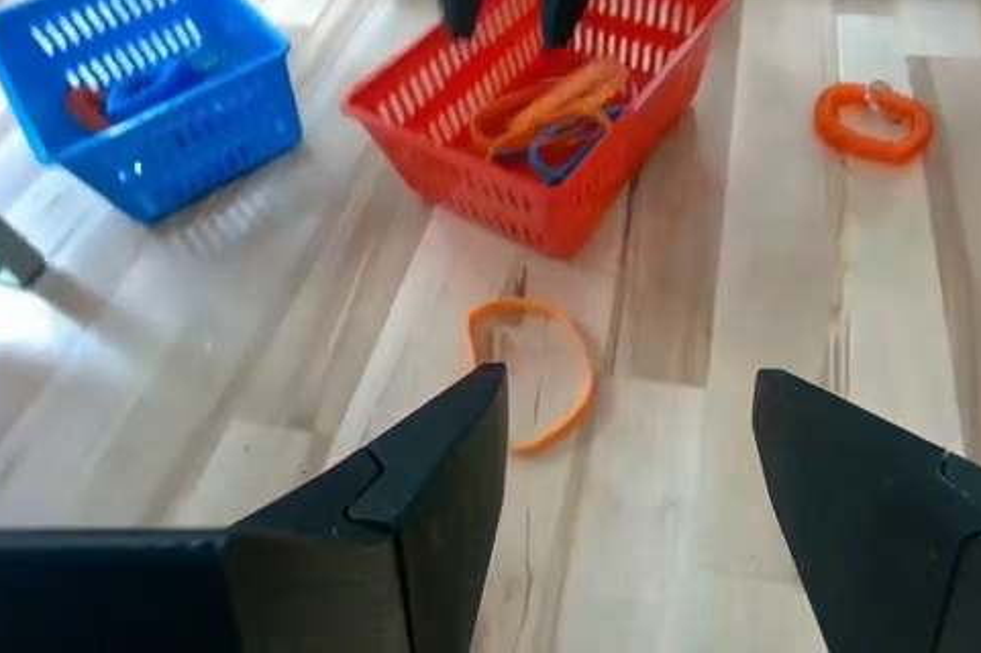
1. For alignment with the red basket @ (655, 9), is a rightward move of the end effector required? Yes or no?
Yes
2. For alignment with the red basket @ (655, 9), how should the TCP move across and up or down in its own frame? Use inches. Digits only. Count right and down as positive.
1.2, -3.0
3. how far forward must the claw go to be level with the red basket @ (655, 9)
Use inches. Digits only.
10.1
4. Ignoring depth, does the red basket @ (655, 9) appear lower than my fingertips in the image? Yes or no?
No
